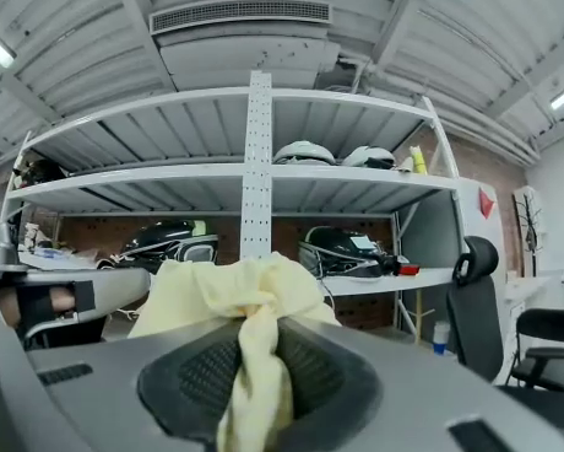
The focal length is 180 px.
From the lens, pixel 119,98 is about 142 centimetres away.
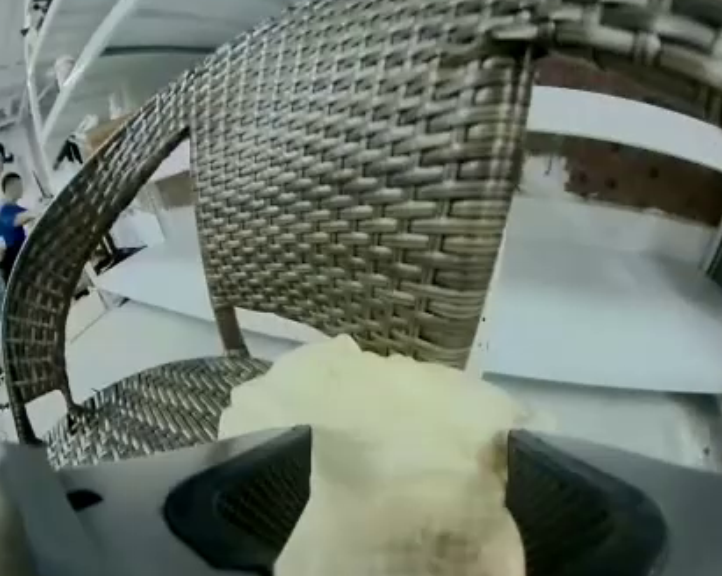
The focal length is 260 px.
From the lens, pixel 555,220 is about 80 centimetres away.
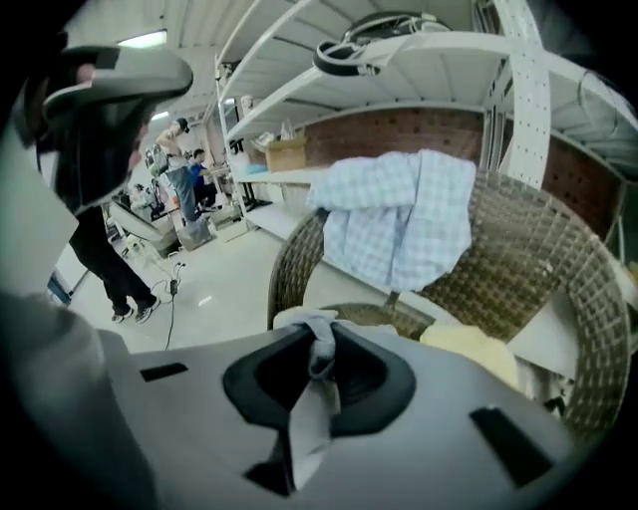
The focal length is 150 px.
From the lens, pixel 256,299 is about 88 centimetres away.
